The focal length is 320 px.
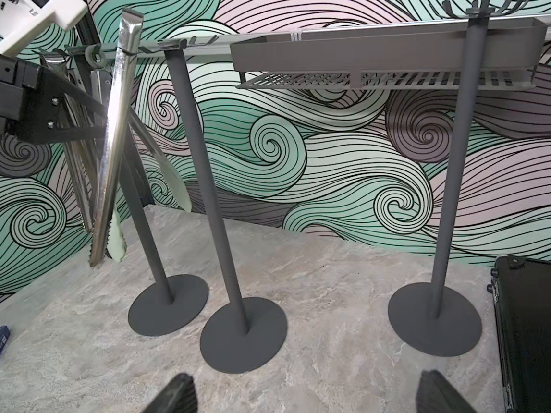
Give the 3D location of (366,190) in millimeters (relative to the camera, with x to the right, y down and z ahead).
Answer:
(190, -31, 655)

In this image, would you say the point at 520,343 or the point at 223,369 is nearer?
the point at 520,343

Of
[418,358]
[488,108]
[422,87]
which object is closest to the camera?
[422,87]

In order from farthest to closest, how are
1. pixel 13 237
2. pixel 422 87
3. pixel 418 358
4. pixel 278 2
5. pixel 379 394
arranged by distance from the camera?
pixel 13 237 → pixel 278 2 → pixel 418 358 → pixel 379 394 → pixel 422 87

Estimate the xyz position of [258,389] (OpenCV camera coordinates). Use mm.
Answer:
(-21, 235, 451)

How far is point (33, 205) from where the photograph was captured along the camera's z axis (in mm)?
782

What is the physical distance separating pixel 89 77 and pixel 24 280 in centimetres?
56.6

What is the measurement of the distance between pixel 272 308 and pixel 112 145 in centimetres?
36.7

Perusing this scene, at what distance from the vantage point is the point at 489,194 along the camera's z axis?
1.779ft

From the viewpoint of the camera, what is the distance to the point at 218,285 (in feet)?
2.09

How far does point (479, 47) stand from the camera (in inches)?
12.55

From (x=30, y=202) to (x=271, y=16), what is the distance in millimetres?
654

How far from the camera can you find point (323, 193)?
710mm

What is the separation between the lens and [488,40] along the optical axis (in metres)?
0.33

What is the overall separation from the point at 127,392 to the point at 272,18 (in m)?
0.61

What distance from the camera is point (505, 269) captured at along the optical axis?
1.623 feet

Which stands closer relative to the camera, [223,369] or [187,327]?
[223,369]

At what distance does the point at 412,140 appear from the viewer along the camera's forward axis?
57.0 centimetres

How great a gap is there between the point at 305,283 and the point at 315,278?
23 mm

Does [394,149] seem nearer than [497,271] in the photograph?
No

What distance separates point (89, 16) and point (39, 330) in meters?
0.65

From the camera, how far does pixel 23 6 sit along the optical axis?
11.28 inches

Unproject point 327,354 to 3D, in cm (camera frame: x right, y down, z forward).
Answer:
(8.1, 20.7, 48.0)
